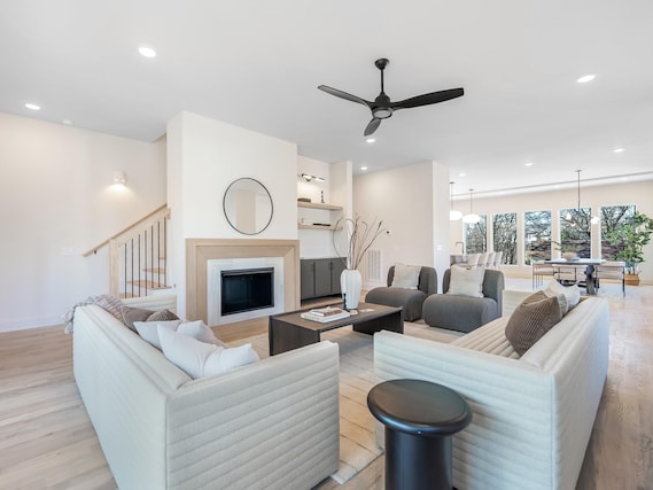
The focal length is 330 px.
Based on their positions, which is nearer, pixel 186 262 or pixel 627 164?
pixel 186 262

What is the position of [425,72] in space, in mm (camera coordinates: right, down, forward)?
(971, -1696, 3228)

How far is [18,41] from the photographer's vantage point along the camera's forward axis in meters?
2.66

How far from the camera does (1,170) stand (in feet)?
13.6

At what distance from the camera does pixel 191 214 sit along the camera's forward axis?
422cm

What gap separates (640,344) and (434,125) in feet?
11.7

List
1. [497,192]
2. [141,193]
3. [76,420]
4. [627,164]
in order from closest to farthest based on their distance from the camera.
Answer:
[76,420]
[141,193]
[627,164]
[497,192]

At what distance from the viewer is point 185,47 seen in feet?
9.10

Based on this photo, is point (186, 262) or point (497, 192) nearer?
point (186, 262)

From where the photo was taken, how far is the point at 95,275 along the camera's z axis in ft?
15.8

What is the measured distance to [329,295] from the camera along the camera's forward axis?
6.78 m

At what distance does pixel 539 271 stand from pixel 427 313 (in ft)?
18.8

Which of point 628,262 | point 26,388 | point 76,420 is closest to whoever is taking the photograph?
point 76,420

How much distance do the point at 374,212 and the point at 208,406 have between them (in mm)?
6839

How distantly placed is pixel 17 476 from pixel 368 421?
189 centimetres

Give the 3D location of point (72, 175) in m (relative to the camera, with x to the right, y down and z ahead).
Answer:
(-3.66, -1.01, 4.66)

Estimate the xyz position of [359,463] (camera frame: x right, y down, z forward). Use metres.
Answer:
(0.17, 1.13, 1.69)

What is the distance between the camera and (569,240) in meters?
9.88

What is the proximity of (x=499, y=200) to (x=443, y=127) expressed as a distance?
24.8 ft

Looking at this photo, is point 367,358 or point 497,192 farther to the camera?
point 497,192

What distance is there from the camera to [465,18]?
245 cm

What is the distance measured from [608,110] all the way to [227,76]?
15.3 feet

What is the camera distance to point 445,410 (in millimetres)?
1221
